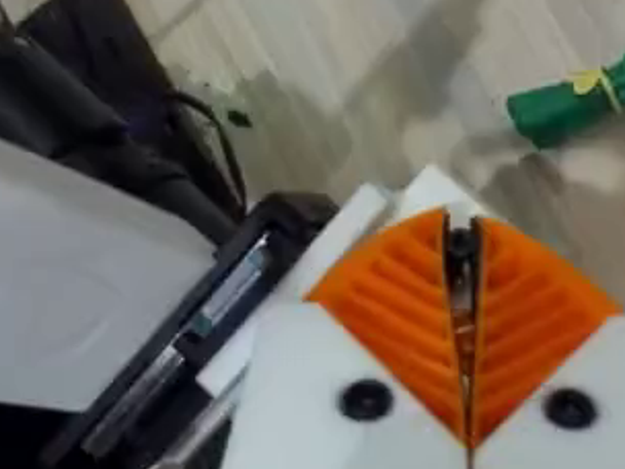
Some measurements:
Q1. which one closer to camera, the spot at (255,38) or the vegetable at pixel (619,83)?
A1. The vegetable at pixel (619,83), I think.

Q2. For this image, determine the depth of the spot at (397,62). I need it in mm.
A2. The depth is 378 mm.

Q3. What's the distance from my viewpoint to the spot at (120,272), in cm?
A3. Maybe 19.0 cm.

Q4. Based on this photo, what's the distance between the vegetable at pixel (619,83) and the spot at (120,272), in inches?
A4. approx 9.1 in

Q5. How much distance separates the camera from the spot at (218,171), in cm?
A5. Maybe 42.4 cm.

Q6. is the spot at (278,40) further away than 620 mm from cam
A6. nope

